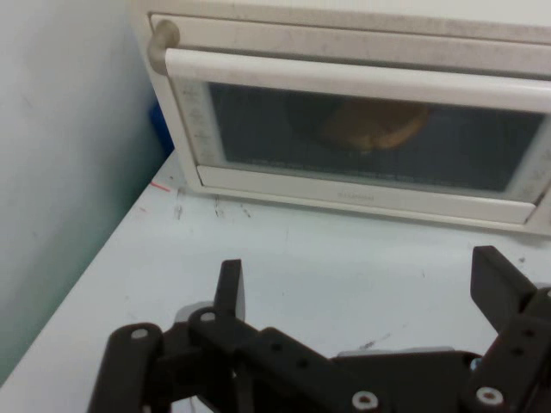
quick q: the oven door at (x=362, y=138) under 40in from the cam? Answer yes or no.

yes

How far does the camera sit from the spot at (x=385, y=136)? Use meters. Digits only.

0.559

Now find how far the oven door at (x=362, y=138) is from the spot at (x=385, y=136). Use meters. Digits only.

0.025

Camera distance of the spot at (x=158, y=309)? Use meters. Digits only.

0.634

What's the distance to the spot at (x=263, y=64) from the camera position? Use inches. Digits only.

17.1

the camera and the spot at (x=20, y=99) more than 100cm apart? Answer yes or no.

no

